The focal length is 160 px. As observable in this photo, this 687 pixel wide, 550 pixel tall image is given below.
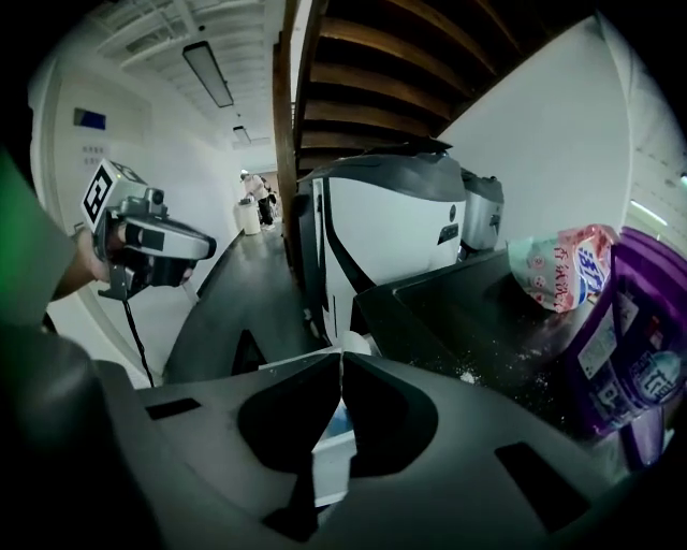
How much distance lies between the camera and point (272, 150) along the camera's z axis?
3.350 metres

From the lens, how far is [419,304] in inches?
7.88

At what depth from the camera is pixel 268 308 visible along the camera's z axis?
4.643ft

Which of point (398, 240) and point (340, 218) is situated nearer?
point (398, 240)

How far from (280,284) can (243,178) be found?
11.888 ft

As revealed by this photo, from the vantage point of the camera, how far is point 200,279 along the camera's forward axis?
1.743m

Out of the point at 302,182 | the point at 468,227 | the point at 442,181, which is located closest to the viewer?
the point at 442,181

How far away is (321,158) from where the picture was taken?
1334 millimetres

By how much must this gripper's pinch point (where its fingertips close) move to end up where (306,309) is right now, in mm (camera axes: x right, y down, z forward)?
(-296, 252, 1239)

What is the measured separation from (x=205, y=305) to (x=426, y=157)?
2160mm

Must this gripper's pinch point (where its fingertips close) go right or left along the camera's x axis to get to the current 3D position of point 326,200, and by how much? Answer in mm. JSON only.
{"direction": "left", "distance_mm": 42}

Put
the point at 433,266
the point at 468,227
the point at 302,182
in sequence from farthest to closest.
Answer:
1. the point at 468,227
2. the point at 302,182
3. the point at 433,266

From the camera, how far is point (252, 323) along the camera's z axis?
4.121ft

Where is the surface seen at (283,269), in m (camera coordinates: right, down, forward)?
(-0.762, -0.066, 2.056)

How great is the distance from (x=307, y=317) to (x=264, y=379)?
4.138ft

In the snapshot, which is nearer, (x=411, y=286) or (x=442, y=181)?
(x=411, y=286)

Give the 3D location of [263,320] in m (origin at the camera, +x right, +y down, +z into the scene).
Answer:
(-0.673, 0.400, 1.284)

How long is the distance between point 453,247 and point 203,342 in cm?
178.1

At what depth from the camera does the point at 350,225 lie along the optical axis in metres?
0.457

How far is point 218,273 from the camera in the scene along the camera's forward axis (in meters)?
2.078

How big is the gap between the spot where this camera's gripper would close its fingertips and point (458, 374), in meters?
0.120

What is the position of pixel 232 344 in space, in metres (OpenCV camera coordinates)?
(-0.854, 0.547, 1.065)

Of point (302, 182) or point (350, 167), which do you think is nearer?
point (350, 167)

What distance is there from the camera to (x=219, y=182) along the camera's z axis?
2435 millimetres

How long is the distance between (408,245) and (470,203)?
683 mm

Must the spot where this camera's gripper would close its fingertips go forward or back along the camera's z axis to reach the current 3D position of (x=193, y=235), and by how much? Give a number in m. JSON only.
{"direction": "forward", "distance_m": 0.022}

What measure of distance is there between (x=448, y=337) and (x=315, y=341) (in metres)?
1.069
